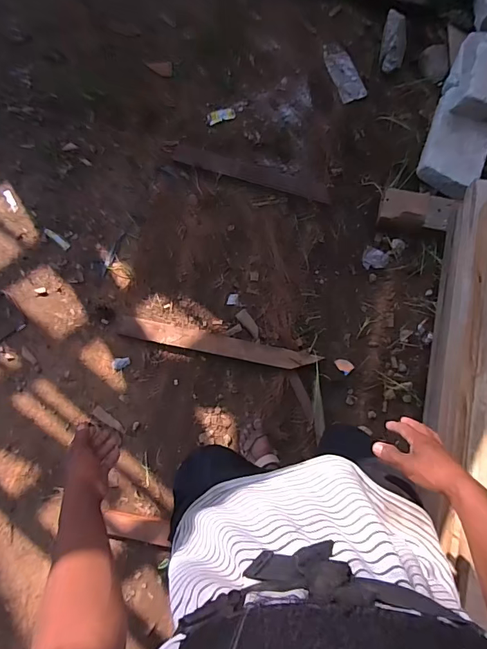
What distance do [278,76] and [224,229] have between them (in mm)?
614

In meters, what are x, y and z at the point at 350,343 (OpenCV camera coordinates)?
(0.363, 0.064, 1.395)

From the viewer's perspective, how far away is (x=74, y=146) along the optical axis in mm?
1524

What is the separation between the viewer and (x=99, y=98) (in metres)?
1.536

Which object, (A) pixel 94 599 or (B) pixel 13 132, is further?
(B) pixel 13 132

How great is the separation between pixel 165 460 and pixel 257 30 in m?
1.592

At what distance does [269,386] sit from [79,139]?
1.129m

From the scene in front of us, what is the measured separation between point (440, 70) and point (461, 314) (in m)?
0.961

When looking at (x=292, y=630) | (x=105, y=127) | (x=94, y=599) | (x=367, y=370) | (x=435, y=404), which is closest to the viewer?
(x=292, y=630)

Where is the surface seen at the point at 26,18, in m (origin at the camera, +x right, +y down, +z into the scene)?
(-0.788, -1.108, 1.518)

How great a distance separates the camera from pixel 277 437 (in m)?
1.360

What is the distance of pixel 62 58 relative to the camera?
5.035ft

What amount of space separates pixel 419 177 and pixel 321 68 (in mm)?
537

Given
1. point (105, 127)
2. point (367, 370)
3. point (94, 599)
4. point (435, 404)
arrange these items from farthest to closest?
point (105, 127) → point (367, 370) → point (435, 404) → point (94, 599)

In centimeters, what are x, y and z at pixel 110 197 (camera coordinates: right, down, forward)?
(-47.5, -45.2, 148.5)

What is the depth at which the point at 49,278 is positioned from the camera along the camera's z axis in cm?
146.2

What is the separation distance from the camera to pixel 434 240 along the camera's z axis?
4.638ft

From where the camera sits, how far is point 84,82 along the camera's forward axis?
5.051 feet

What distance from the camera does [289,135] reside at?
1.504 m

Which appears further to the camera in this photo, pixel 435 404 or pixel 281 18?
pixel 281 18

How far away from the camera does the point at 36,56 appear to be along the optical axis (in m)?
1.536

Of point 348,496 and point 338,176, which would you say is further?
point 338,176

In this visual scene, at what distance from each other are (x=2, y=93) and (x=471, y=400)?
1890mm
